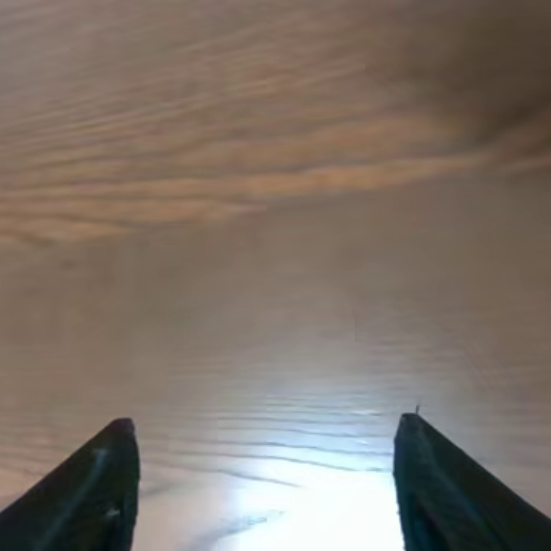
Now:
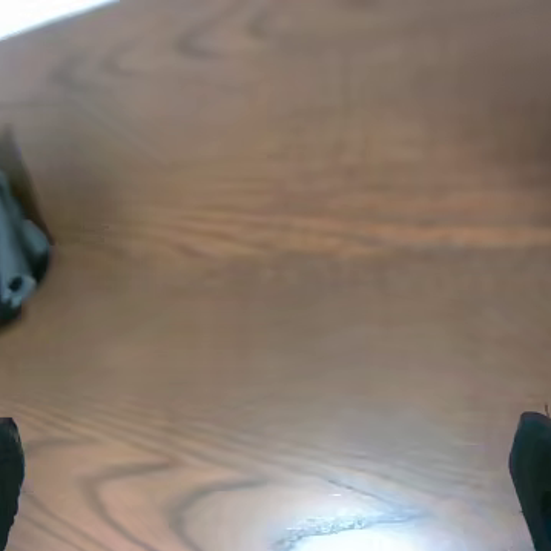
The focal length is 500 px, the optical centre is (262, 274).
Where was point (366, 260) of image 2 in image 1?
[236, 221]
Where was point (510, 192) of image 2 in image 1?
[382, 121]
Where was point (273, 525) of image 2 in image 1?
[184, 531]
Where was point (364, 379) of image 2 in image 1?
[254, 358]
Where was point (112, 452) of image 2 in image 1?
out of view
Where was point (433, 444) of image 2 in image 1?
[336, 417]
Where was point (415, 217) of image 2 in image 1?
[283, 163]
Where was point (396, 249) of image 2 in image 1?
[268, 204]
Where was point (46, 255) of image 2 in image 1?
out of view
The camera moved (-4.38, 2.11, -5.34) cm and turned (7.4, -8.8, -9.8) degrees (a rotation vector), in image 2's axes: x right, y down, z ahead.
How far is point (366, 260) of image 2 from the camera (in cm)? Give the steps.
Same point in image 1: (236, 221)
Lens distortion: small
With the camera's turn undone = (236, 221) rotated by (-7.4, 8.8, 9.8) degrees = (317, 288)
Disparity in x = 317 - 366 = -49 px
Pixels from centre = 317 - 262 = 55 px
Depth = (focal length · move right - pixels from centre · move ahead) / disparity = (500 · (-4.38) - 55 · (-5.34)) / (-49) = (-2190 - (-293.7)) / (-49) = -1896.3 / (-49) = 38.7 cm
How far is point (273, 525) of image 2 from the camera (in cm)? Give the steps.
Same point in image 1: (184, 531)
Lens distortion: small
With the camera's turn undone = (184, 531) rotated by (-7.4, 8.8, 9.8) degrees = (208, 601)
Disparity in y = 601 - 525 = 76 px
Pixels from centre = 601 - 274 = 327 px
Depth = (focal length · move down - pixels from centre · move ahead) / disparity = (500 · 2.11 - 327 · (-5.34)) / 76 = (1055 - (-1746.18)) / 76 = 2801.18 / 76 = 36.9 cm
